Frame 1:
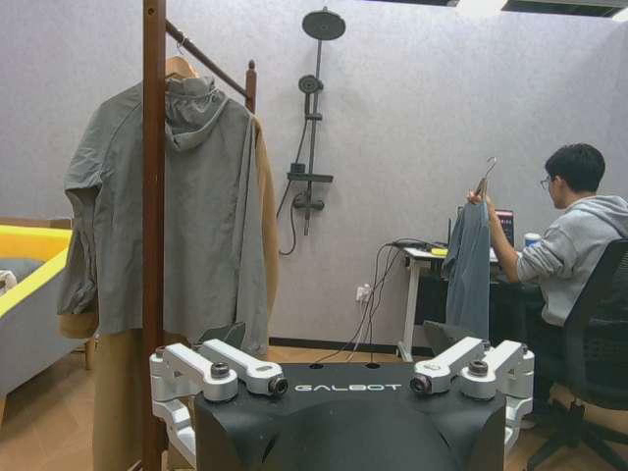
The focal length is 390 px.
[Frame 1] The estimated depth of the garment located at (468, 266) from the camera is 1.44 meters.
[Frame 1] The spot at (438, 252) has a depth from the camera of 2.02 meters.
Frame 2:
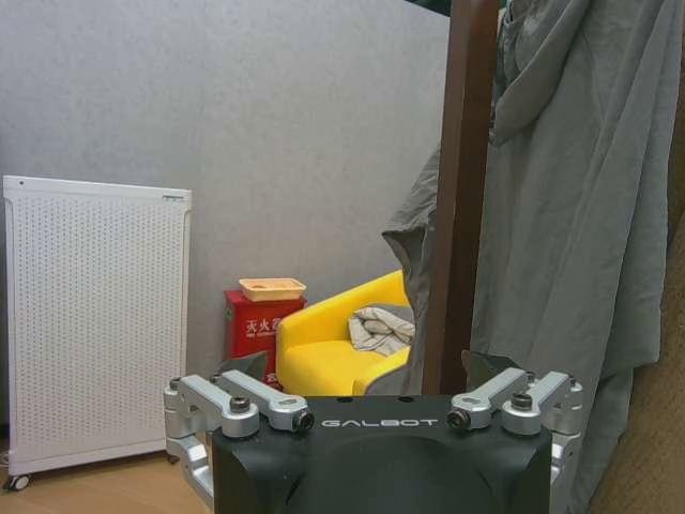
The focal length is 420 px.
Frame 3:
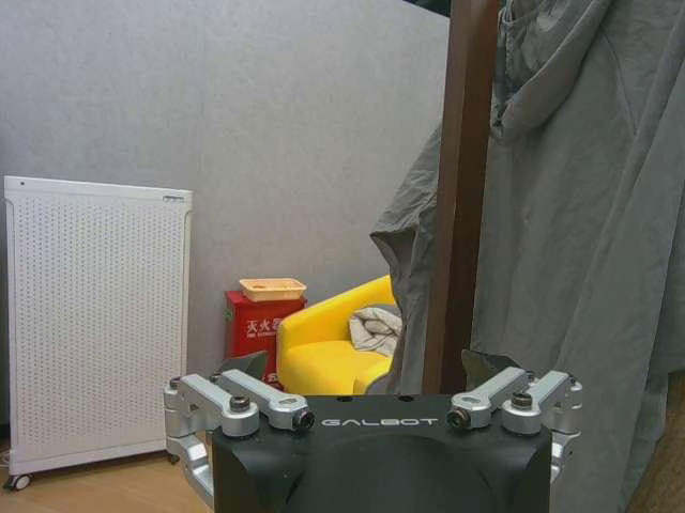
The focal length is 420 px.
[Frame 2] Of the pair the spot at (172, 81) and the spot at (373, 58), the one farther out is the spot at (373, 58).
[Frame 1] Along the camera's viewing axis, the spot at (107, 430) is 1.07 meters out.
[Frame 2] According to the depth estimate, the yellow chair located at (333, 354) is 1.79 meters from the camera.
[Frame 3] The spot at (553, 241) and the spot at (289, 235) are 1.79 meters apart.
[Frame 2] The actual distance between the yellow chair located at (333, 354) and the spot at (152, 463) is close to 0.84 meters.
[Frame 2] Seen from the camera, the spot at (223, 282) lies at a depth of 2.02 meters.
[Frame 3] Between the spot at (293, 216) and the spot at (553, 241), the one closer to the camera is the spot at (553, 241).
